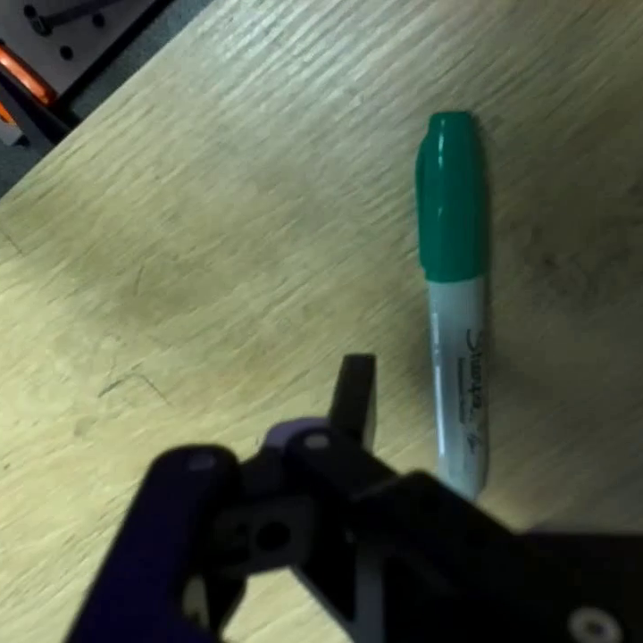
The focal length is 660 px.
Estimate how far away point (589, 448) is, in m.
0.247
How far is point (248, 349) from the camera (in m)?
0.238
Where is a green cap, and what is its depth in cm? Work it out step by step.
Pixel: (451, 172)
Edge pixels: (447, 113), (455, 280)
Apparent size = √((455 - 447)² + (280 - 113)²) = 167 px
Physical size ≈ 5.2 cm
Distance = focal length × physical size / apparent size = 660 × 5.2 / 167 = 20.6 cm
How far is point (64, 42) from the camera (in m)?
0.342
